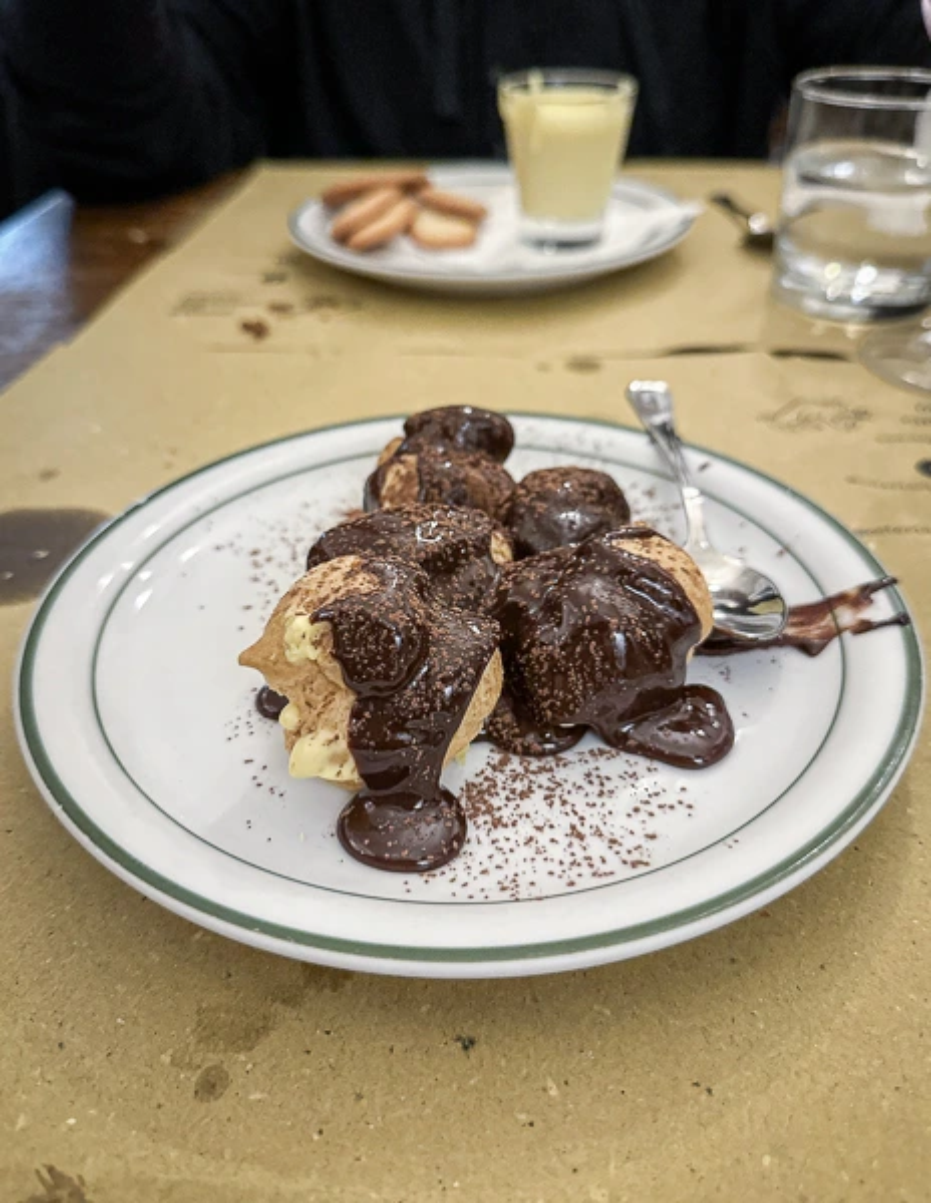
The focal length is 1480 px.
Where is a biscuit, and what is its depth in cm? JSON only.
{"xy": [372, 183], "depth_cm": 67.0}
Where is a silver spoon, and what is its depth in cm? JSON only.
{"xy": [721, 570], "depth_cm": 38.7}
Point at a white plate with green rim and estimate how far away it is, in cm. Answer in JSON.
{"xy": [540, 825], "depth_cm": 31.6}
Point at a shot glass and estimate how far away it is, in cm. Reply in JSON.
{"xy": [564, 149], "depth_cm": 61.6}
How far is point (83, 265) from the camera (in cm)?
64.5
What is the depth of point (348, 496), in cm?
42.9
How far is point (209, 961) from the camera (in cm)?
30.2
